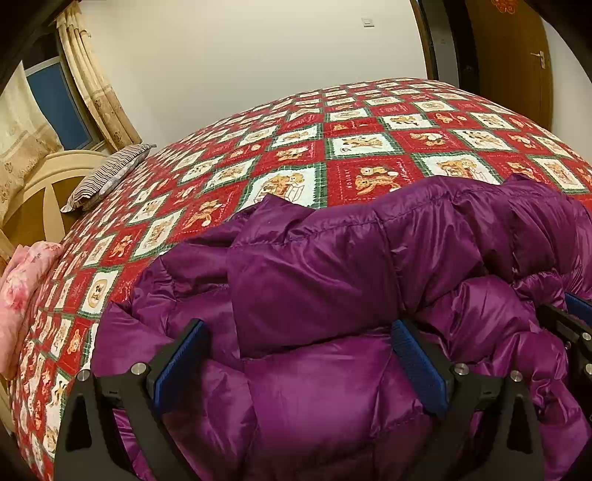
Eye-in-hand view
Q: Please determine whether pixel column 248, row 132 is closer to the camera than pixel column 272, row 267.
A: nope
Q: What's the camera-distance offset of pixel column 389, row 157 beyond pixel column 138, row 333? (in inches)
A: 4.6 in
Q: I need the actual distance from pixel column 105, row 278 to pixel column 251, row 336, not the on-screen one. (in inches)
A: 12.3 in
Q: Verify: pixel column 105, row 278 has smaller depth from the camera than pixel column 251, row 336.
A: nope
